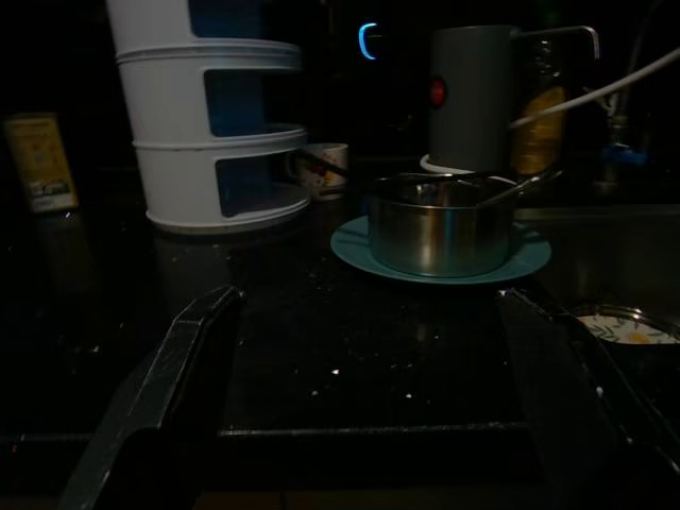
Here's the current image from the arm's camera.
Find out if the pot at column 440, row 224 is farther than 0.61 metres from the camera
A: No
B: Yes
A
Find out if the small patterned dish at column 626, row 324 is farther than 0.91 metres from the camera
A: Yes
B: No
B
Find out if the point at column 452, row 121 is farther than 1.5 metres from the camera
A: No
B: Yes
A
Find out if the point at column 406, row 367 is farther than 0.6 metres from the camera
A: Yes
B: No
B
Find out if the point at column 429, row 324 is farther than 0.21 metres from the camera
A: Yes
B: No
A
